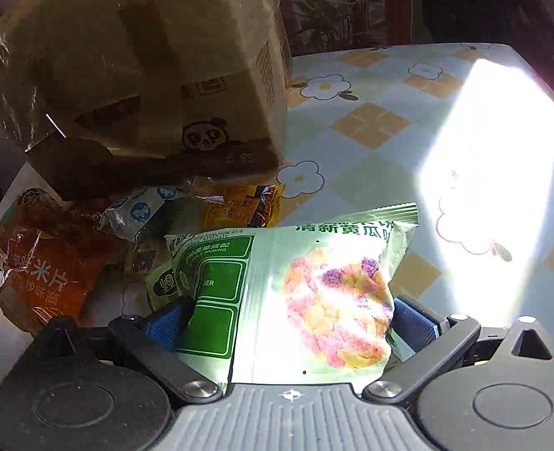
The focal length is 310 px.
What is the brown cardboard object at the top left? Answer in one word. box
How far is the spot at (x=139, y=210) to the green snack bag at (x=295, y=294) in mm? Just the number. 176
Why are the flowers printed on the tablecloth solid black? The flowers on the tablecloth are white, not solid black.
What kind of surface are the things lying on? a checked, flower-patterned tablecloth
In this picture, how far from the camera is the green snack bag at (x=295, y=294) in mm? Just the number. 107
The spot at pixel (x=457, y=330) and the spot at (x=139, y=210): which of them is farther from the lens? spot at (x=139, y=210)
